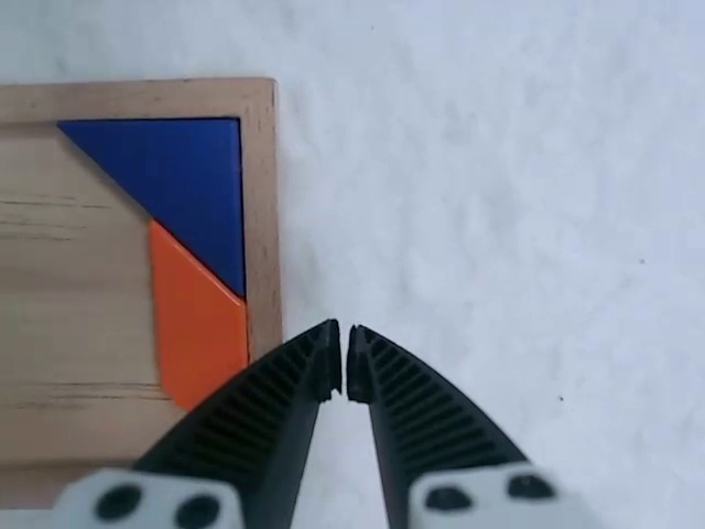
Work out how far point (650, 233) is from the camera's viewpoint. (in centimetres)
15 centimetres
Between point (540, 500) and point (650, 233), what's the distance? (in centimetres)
10 centimetres
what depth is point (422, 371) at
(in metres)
0.11 metres
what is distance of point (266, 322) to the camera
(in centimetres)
15 centimetres
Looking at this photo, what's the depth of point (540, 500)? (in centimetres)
7 centimetres
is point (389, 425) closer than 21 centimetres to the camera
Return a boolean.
True
